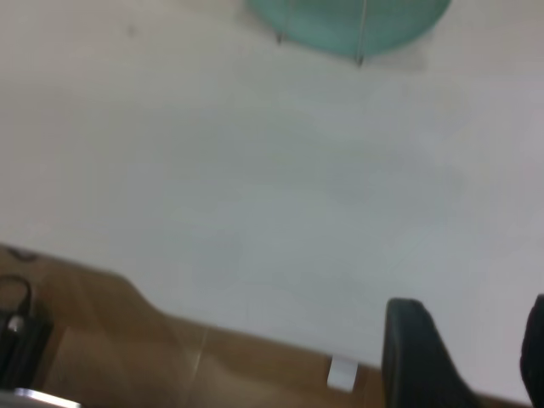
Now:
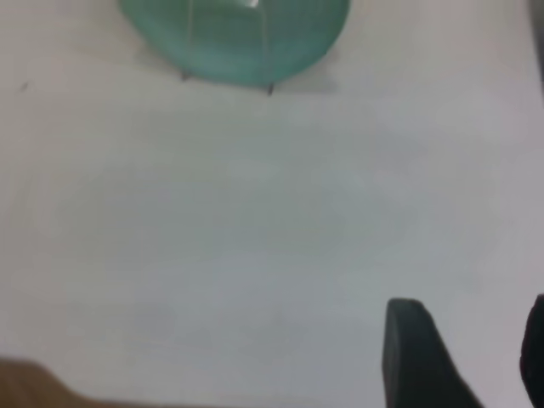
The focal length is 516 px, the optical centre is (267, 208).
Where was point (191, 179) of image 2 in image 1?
[273, 139]
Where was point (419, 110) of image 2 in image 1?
[504, 102]
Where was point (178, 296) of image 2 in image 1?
[248, 243]
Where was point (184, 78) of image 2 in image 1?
[279, 41]
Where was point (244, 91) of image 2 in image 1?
[335, 60]
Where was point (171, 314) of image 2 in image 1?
[240, 257]
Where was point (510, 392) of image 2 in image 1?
out of view
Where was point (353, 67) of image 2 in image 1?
[445, 49]
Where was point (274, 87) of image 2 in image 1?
[365, 59]
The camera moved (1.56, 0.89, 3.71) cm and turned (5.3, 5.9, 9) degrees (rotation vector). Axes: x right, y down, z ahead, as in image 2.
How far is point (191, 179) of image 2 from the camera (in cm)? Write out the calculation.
Match in image 1: (273, 139)
Lens distortion: small
With the camera's turn undone = (273, 139) rotated by (-5.3, -5.9, -9) degrees = (213, 191)
Disparity in x = 213 - 191 = 22 px
Pixels from centre = 213 - 267 = -54 px
Depth = (focal length * move right - pixels from centre * move ahead) / disparity = (516 * 1.56 - (-54) * 3.71) / 22 = (804.96 - (-200.34)) / 22 = 1005.3 / 22 = 45.7 cm
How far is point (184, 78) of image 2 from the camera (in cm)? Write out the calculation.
Match in image 1: (279, 41)
Lens distortion: small
With the camera's turn undone = (279, 41) rotated by (-5.3, -5.9, -9) degrees = (204, 96)
Disparity in x = 204 - 184 = 20 px
Pixels from centre = 204 - 267 = -63 px
Depth = (focal length * move right - pixels from centre * move ahead) / disparity = (516 * 1.56 - (-63) * 3.71) / 20 = (804.96 - (-233.73)) / 20 = 1038.69 / 20 = 51.9 cm
